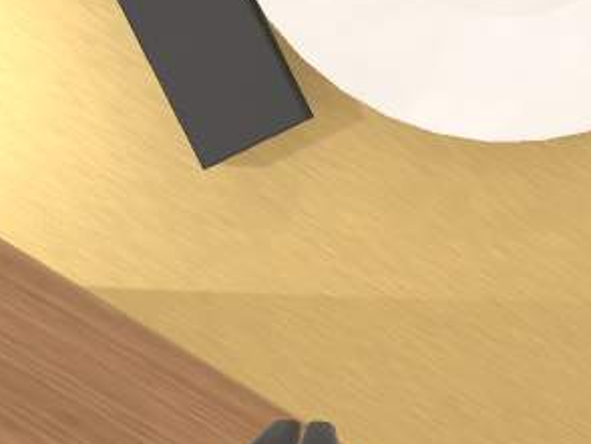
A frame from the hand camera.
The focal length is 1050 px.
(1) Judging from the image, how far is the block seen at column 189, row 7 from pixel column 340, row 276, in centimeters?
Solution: 12.1cm
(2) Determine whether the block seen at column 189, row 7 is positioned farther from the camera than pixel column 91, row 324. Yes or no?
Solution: no
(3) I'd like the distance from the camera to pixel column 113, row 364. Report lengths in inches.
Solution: 52.7in
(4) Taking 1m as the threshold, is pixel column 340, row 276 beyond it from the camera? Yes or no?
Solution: no
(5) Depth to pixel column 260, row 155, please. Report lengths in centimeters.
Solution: 42.1cm
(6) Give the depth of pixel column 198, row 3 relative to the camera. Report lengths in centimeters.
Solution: 39.1cm
